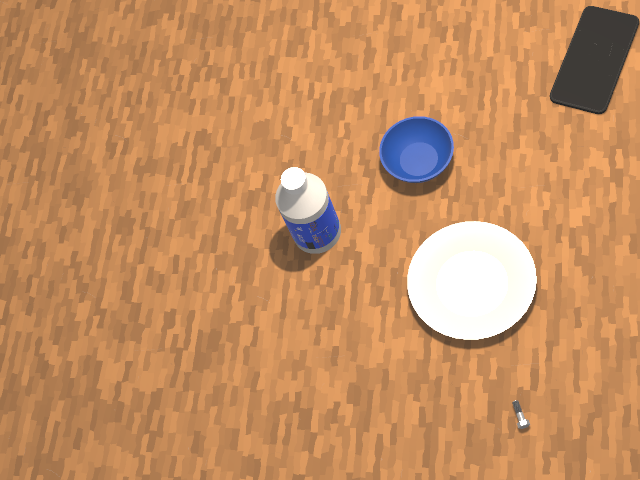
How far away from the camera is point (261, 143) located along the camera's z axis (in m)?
1.56

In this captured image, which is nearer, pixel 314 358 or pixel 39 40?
pixel 314 358

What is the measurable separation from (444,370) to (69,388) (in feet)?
1.56

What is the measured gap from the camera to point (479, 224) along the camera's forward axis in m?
1.43

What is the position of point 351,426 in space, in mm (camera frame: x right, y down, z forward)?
(38, 222, 1371)

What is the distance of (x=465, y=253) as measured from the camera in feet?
4.70

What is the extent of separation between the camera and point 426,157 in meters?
1.50

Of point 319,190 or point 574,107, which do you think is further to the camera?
point 574,107

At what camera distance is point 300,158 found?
60.75 inches

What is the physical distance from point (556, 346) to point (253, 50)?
1.994ft

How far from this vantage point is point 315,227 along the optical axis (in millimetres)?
1414

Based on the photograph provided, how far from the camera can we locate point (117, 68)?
166.7 centimetres

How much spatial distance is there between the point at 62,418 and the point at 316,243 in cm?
38.8

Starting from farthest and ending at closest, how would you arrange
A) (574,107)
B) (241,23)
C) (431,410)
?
(241,23) → (574,107) → (431,410)

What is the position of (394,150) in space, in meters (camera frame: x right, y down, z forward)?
(0.098, -0.117, 1.509)

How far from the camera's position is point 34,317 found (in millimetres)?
1518

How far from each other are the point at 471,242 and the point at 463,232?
0.052 ft
